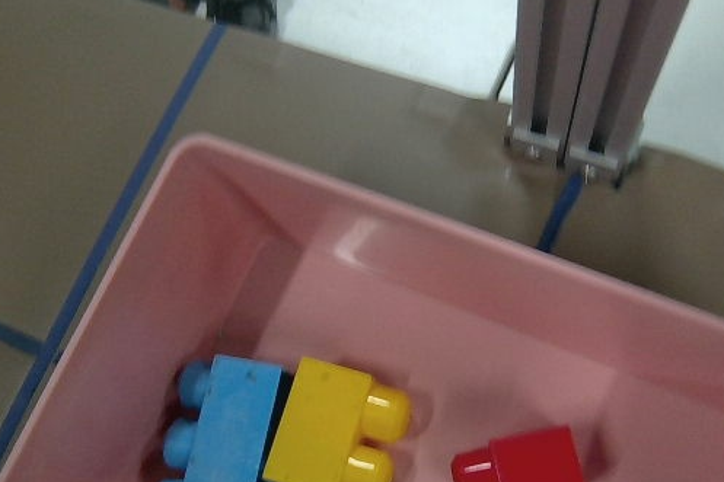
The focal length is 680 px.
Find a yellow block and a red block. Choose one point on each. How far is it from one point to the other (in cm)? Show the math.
Yellow block: pixel (338, 407), depth ≈ 33.9 cm
Red block: pixel (523, 468), depth ≈ 33.5 cm
Gap across the image ≈ 9.6 cm
Depth gap = 33.9 - 33.5 = 0.4 cm
Total distance = √(gap across the image² + depth gap²) = √(9.6² + 0.4²) = 9.6 cm
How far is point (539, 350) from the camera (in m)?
0.354
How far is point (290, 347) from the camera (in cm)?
38.2
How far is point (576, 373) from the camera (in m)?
0.349
